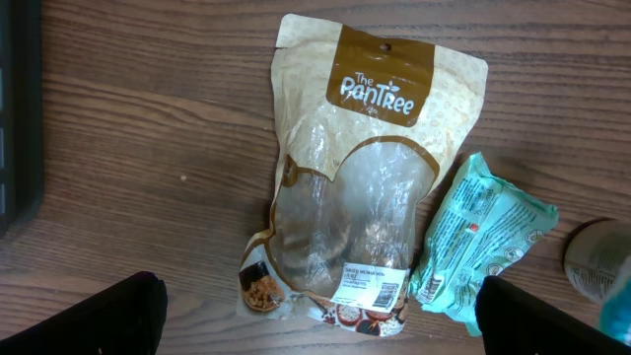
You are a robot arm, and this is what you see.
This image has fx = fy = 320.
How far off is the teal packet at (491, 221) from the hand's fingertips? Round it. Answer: 18 cm.
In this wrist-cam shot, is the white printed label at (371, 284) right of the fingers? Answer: Yes.
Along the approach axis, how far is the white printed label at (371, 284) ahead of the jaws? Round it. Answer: 10 cm.
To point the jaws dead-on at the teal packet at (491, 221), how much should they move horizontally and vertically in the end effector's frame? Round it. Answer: 12 cm right, 6 cm down.
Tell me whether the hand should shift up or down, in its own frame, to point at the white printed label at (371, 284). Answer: Down.
